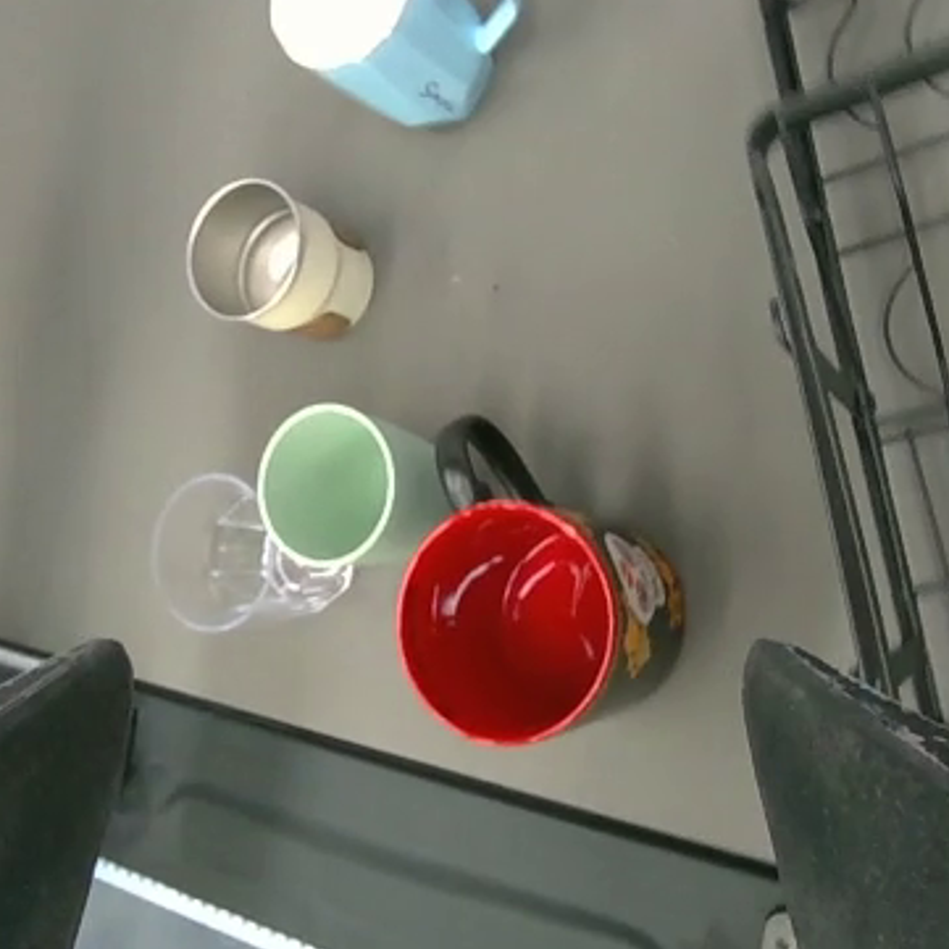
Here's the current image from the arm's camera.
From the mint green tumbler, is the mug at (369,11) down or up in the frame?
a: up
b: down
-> a
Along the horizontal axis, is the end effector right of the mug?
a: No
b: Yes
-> b
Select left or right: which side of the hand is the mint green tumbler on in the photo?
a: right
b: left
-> b
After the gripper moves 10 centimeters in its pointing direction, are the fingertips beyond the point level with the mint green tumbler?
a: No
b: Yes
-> a
